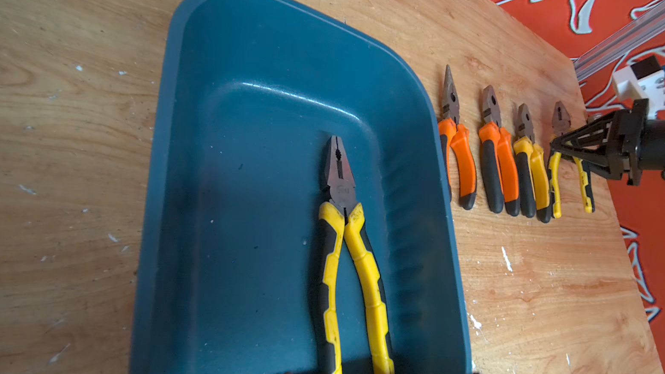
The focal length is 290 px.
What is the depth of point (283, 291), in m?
0.187
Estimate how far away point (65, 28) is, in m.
0.163
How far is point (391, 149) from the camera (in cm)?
24.4
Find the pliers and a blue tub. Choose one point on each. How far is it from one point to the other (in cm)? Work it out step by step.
Pliers: at (452, 131), depth ≈ 30.4 cm
Blue tub: at (276, 79), depth ≈ 21.2 cm
Difference in the image plane ≈ 15.6 cm
Depth difference = 30.4 − 21.2 = 9.2 cm
Distance = √(difference in the image plane² + depth difference²) = √(15.6² + 9.2²) = 18.1 cm
